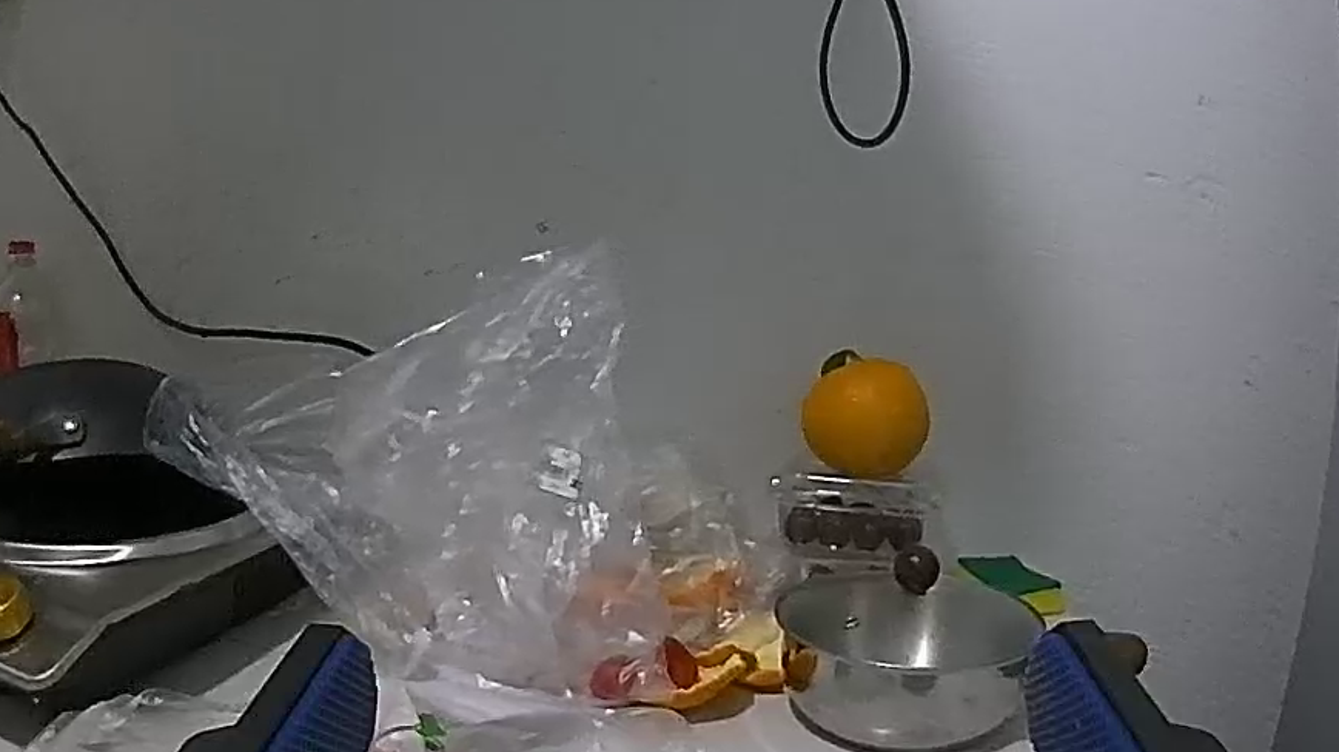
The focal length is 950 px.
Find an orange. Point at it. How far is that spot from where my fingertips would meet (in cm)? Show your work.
Where the fingertips would meet: pixel (706, 629), depth ≈ 12.9 cm
Orange: pixel (863, 413), depth ≈ 67.9 cm
Ahead = object depth − fingertip depth = 67.9 − 12.9 = 55.0 cm
Right of the fingertips ≈ 11.8 cm
Down from the fingertips ≈ -0.3 cm
Distance = √(ahead² + right² + down²) = √(55.0² + 11.8² + (-0.3)²) = 56.3 cm
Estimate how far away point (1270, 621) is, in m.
0.789
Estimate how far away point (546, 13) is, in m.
0.801
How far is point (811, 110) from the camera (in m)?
0.789
